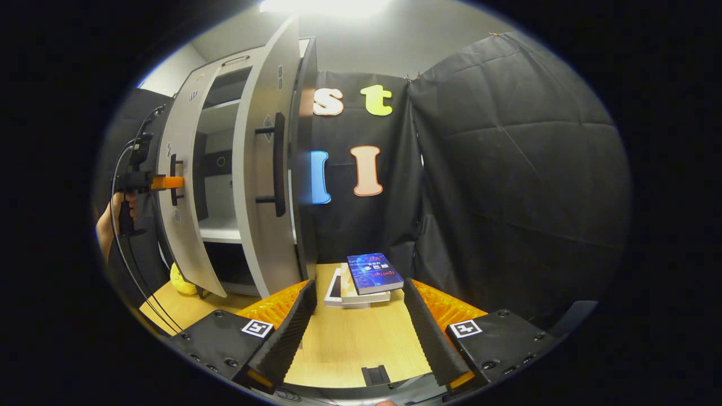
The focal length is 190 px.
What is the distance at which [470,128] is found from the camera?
1.889 feet

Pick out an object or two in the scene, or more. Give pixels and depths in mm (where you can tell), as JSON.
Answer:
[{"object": "yellow toy", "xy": [179, 281]}, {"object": "wooden desk", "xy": [350, 344], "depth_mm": 384}]

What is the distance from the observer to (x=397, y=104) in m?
1.006

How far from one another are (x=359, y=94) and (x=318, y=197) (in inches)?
31.33

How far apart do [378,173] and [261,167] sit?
865mm

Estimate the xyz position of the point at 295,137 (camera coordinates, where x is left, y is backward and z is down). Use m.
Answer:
(0.163, -0.392, -0.192)

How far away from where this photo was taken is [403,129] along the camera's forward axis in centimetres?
102.4

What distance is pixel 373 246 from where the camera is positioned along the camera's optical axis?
3.585 feet

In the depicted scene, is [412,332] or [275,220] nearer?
[275,220]

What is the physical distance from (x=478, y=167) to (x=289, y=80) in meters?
0.714

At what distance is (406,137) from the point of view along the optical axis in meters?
1.023

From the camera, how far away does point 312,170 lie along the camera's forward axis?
895 millimetres

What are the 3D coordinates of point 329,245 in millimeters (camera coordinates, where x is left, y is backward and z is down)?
(190, -1020, 250)

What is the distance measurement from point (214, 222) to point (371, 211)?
2.713ft

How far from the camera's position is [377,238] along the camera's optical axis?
1.093 meters

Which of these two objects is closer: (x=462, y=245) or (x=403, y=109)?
(x=462, y=245)

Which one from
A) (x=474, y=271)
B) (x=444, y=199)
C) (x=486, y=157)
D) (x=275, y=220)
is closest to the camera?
(x=275, y=220)

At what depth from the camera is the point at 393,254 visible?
3.627 ft
